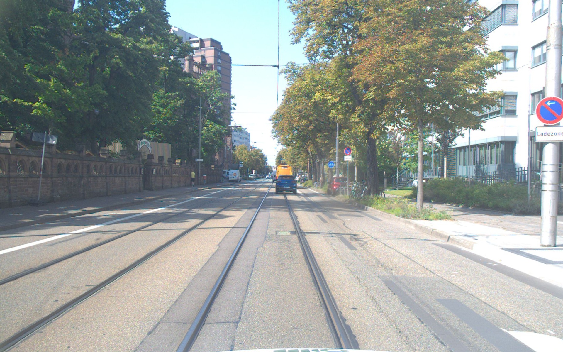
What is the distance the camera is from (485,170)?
3656 cm

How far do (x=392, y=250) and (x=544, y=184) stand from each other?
1705 centimetres

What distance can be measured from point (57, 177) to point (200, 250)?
1547cm

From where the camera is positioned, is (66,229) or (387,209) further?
(387,209)

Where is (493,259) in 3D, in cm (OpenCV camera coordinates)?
(432, 171, 983)

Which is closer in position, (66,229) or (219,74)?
(66,229)

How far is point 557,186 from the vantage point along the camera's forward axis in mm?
22651

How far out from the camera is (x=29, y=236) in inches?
477

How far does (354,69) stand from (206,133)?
49427 millimetres

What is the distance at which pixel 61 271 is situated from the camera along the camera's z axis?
7.54 meters

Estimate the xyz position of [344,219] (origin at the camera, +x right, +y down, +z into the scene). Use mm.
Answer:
(2193, 1646, 17623)

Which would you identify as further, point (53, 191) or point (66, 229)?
point (53, 191)

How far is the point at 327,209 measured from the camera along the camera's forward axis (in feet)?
74.3

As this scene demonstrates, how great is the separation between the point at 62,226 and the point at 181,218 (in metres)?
4.05

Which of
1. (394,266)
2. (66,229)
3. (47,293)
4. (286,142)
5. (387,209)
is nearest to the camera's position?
(47,293)

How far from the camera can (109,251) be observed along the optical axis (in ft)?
31.0

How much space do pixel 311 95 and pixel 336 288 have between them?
2394 centimetres

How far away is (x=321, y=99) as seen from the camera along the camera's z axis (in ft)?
90.9

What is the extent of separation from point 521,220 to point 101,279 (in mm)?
14695

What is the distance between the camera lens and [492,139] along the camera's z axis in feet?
115

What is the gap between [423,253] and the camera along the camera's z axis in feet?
33.0

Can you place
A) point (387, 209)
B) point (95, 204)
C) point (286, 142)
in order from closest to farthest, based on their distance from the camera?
point (387, 209), point (95, 204), point (286, 142)

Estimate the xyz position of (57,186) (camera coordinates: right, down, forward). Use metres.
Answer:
(-10.70, 0.61, 22.20)
